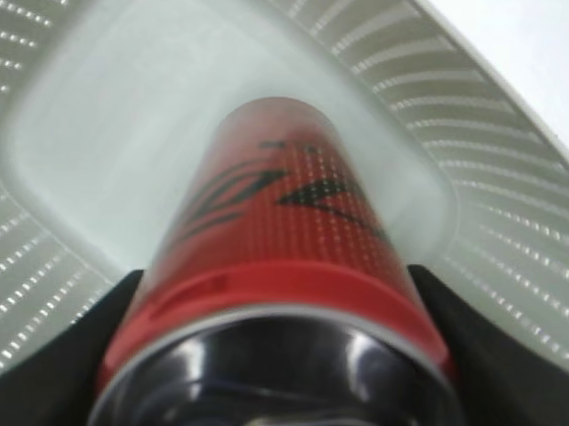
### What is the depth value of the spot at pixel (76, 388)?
The camera is 7.5 cm from the spot at pixel (76, 388).

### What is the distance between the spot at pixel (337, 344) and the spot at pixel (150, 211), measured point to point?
roughly 15.1 cm

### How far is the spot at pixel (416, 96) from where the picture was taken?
Roughly 17.0 cm from the viewpoint.

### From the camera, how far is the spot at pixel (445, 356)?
The spot at pixel (445, 356) sits about 8.1 cm away.

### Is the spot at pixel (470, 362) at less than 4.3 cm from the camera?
no

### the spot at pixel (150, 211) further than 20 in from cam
no

